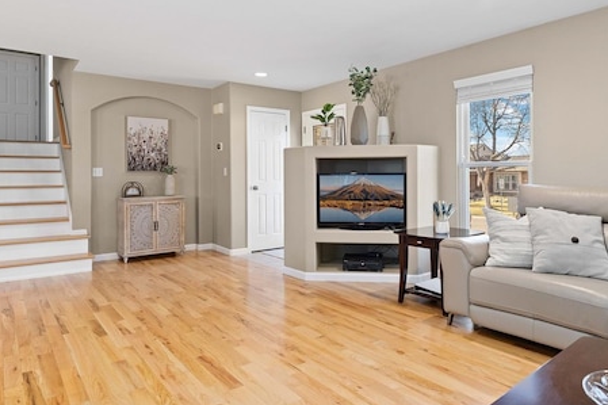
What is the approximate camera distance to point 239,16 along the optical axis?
3443mm

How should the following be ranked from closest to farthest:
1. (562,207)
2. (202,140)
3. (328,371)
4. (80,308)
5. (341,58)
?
(328,371)
(562,207)
(80,308)
(341,58)
(202,140)

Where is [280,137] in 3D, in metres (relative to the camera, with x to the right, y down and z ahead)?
(-0.33, -0.97, 6.42)

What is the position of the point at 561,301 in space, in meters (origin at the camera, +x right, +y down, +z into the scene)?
(1.51, 0.58, 2.52)

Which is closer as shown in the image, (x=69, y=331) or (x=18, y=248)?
(x=69, y=331)

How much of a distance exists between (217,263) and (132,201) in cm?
133

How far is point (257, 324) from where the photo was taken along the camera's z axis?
332cm

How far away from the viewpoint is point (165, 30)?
12.5 feet

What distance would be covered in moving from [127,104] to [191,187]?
4.64 ft

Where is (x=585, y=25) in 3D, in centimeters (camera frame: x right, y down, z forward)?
(221, -139, 322)

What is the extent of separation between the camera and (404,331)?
10.1 ft

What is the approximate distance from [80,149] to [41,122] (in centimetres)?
235

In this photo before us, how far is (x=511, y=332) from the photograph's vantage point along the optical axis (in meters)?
2.79

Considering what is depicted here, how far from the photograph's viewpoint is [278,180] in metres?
6.42

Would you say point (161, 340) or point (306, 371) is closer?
point (306, 371)

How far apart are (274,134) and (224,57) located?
6.01 feet

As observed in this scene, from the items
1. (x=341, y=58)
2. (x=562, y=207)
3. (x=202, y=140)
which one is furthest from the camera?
(x=202, y=140)

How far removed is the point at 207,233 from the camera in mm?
6580

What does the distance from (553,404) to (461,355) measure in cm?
142

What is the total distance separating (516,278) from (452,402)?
102 cm

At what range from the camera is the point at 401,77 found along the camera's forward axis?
15.8 ft

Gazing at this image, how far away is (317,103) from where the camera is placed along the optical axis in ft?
20.2

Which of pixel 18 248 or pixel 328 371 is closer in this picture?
pixel 328 371
